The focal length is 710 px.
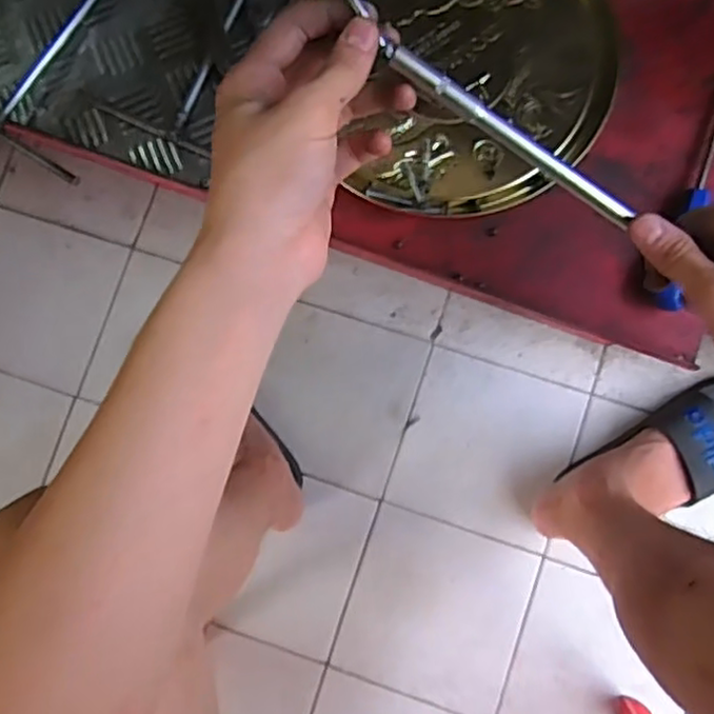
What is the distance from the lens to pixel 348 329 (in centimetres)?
87.6

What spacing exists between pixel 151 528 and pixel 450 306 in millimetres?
618

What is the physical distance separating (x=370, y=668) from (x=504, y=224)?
0.545m

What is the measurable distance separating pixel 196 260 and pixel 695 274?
0.225m

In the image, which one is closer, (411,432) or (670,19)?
(670,19)

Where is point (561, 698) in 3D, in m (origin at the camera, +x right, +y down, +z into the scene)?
(0.232, 0.386, 0.797)

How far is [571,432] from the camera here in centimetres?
83.5

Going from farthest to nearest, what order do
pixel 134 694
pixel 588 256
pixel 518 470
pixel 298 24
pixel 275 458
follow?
pixel 518 470, pixel 275 458, pixel 588 256, pixel 298 24, pixel 134 694

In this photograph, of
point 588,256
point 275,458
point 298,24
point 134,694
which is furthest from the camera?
point 275,458

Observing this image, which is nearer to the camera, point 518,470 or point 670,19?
point 670,19

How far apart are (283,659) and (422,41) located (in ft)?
2.199

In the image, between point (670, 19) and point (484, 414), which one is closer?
point (670, 19)

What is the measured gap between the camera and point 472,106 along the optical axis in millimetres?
332

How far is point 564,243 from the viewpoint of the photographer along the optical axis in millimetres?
526

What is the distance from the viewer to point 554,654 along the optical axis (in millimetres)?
804

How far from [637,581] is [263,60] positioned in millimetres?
453

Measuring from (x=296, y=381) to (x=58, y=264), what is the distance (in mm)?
349

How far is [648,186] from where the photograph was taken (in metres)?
0.555

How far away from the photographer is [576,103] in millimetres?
555

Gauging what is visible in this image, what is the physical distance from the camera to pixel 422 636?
81.9cm

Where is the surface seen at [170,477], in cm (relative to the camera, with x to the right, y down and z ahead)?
(-7.5, 4.9, 28.6)

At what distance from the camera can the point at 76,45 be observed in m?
0.587

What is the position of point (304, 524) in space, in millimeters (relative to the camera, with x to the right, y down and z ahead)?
(-61, 198, 832)
